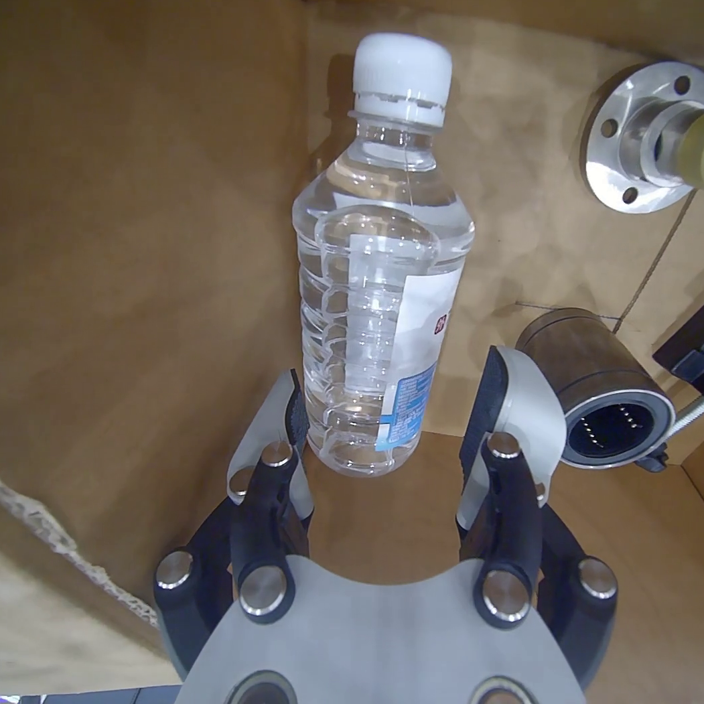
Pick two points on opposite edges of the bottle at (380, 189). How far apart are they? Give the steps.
Real span ≈ 19.1 cm
Edges: (370, 34), (399, 465)
Span in pixels = √((399 − 370)² + (465 − 34)²) = 432 px
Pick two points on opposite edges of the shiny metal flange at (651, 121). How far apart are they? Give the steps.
Real span ≈ 5.8 cm
Edges: (620, 211), (673, 62)
Span in pixels = √((673 − 620)² + (211 − 62)²) = 158 px
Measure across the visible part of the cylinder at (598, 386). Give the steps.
Real span ≈ 8.2 cm
Edges: (566, 308), (630, 462)
Span in pixels = √((630 − 566)² + (462 − 308)²) = 167 px
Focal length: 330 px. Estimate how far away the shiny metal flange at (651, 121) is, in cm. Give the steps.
Distance = focal length × real span ÷ span in pixels = 330 × 5.8 ÷ 158 = 12.1 cm
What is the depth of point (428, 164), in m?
0.12
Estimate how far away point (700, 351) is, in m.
0.17
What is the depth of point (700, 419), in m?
0.21
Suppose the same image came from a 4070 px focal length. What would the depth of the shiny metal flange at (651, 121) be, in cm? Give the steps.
Distance = focal length × real span ÷ span in pixels = 4070 × 5.8 ÷ 158 = 149.4 cm
